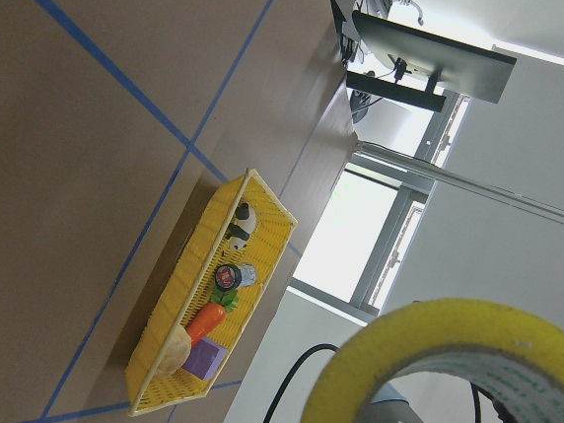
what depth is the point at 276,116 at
about 83.0 cm
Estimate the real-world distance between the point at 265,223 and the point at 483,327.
about 81.1 cm
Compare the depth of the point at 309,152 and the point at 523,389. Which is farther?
the point at 309,152
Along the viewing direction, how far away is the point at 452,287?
about 231.7 cm
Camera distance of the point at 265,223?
about 92.8 cm
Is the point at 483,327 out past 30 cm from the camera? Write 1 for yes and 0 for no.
0
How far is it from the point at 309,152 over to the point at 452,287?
about 158.8 cm
